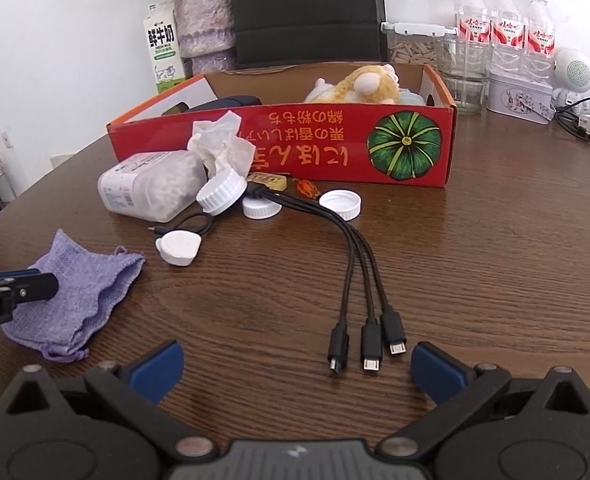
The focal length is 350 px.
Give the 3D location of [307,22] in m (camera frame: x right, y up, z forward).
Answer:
(0.020, 0.362, 0.501)

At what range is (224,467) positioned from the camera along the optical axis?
0.05 metres

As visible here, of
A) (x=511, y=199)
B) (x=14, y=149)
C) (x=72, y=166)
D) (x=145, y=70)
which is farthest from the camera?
(x=14, y=149)

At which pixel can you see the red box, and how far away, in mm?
(297, 147), 284 mm

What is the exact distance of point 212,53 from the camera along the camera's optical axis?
59.1cm

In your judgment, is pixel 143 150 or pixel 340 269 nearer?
pixel 340 269

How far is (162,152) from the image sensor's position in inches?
11.61

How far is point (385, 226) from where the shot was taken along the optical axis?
241 millimetres

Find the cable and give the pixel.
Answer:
[371,337]

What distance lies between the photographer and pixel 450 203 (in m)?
0.26

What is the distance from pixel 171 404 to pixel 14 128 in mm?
1620

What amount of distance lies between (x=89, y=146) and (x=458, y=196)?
585mm

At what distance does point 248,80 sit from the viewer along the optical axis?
47.7cm

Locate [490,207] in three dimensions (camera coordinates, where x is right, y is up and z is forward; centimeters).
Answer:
(15.7, 2.8, 24.9)

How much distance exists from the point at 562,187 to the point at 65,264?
44.6cm

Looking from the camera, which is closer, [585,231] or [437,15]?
[585,231]

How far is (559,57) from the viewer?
414 millimetres

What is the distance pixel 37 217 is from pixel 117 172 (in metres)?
0.17

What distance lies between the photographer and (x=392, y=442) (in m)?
0.06
